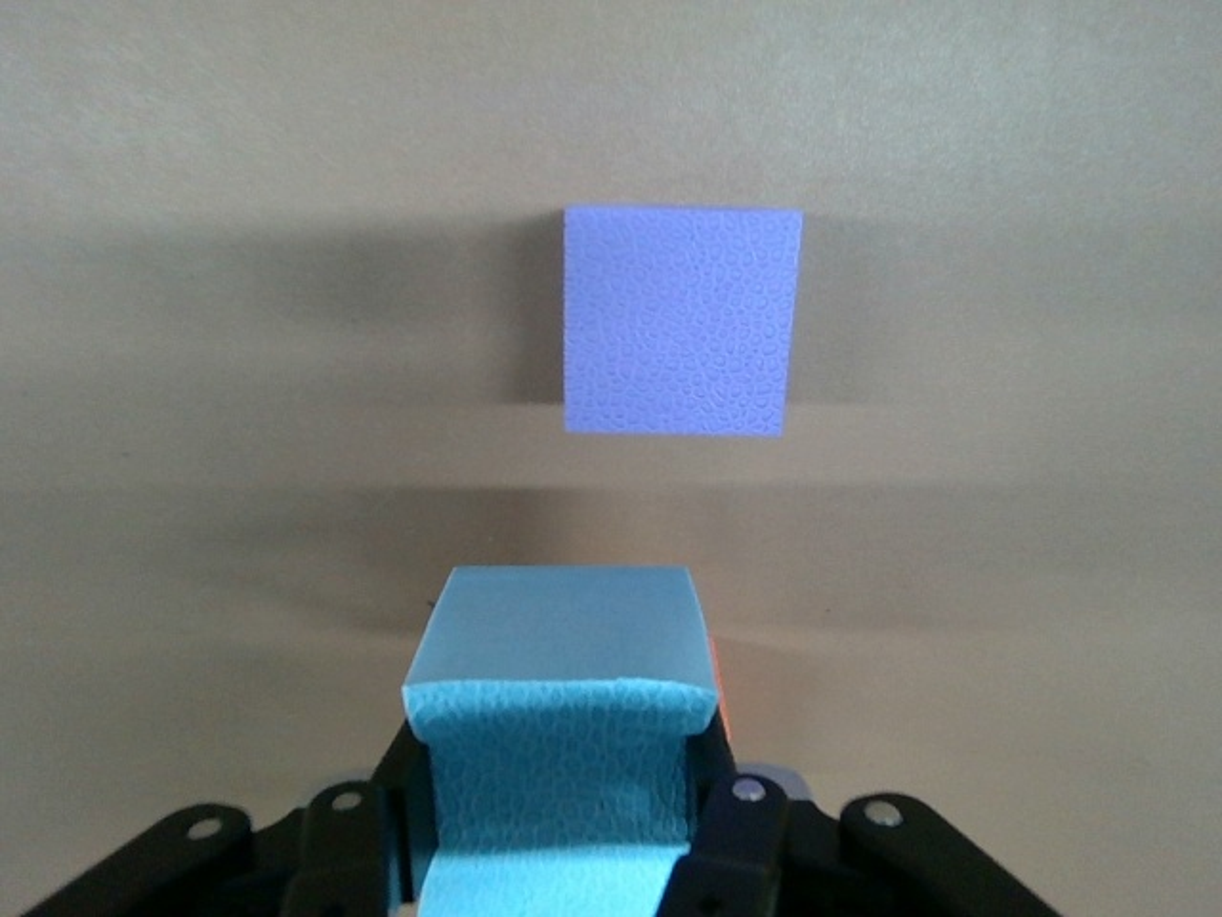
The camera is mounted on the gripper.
Question: In the real world, how wide is the purple block (cm)? Just the number.
Answer: 5.7

Question: The purple block is how far from the camera (cm)? Just the number.
Answer: 18.3

